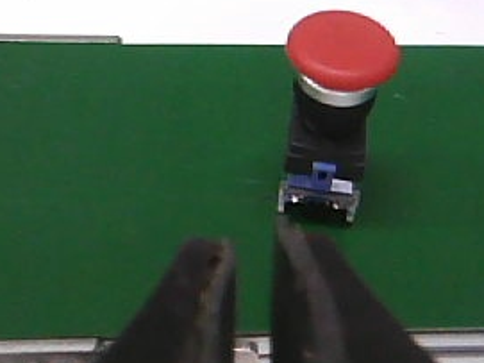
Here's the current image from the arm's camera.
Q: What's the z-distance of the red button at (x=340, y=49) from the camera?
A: Approx. 0.292 m.
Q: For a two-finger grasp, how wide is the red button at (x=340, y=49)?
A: Approx. 0.037 m.
